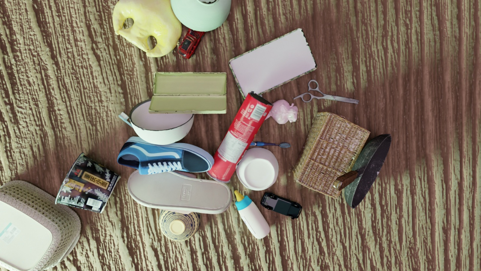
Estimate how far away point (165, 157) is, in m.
0.81
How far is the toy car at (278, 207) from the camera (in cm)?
93.5
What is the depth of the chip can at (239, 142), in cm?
86.3
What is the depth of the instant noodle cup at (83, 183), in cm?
86.8
